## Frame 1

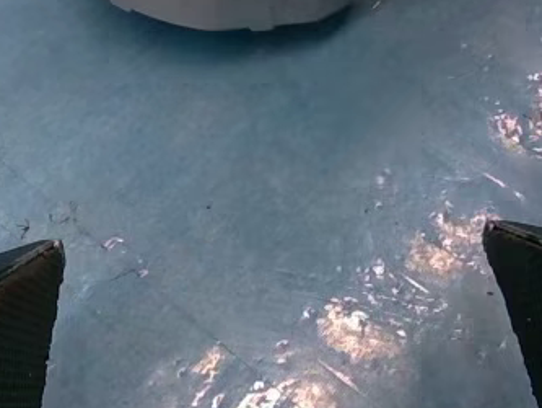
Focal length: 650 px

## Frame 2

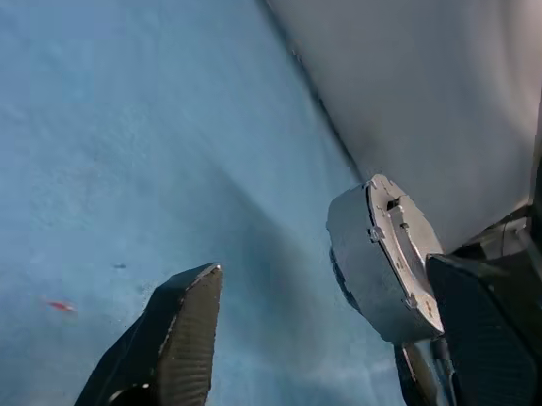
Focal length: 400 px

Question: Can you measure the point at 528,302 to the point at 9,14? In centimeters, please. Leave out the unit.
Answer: 17.6

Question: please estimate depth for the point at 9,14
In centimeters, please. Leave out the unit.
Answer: 14.0

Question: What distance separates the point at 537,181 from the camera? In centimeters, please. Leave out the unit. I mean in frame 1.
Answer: 15.3

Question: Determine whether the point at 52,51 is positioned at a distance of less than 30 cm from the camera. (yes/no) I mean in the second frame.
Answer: Yes.

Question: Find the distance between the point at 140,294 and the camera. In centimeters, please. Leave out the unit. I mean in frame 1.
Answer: 13.2

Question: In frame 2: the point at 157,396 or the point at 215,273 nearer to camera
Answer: point at 157,396

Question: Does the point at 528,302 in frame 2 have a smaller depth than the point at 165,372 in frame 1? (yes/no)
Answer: Yes.

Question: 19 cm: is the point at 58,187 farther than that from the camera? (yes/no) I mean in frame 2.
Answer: No.

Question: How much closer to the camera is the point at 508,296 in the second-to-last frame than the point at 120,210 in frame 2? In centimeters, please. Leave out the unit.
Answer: 5.1

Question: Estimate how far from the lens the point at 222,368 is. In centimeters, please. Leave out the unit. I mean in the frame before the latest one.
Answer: 12.6

